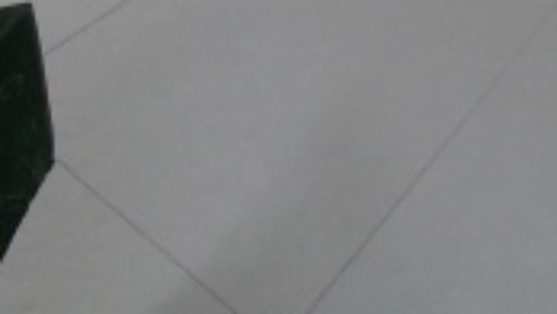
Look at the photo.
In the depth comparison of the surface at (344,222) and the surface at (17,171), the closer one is the surface at (17,171).
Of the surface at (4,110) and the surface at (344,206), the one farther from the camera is the surface at (344,206).
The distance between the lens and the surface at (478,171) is 16.9cm.
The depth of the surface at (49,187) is 15.0cm.
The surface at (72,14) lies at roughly 17.9cm from the camera.
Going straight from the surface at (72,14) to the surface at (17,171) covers 9.9cm.
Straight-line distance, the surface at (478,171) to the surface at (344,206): 3.6cm.
